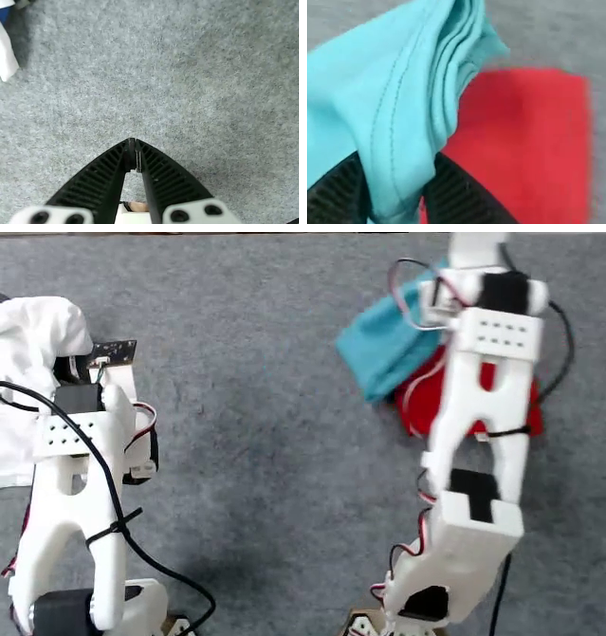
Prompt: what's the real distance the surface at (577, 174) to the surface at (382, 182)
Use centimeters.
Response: 17.6 centimetres.

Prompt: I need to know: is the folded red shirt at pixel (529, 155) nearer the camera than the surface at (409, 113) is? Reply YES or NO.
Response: NO.

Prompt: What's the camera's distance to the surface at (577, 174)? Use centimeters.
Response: 25.3 centimetres.

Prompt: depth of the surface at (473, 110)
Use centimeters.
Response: 25.5 centimetres.

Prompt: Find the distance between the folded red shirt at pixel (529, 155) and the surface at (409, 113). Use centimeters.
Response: 15.5 centimetres.

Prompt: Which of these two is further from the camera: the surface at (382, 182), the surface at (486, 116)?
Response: The surface at (486, 116).

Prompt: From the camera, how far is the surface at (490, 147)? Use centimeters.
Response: 25.2 centimetres.

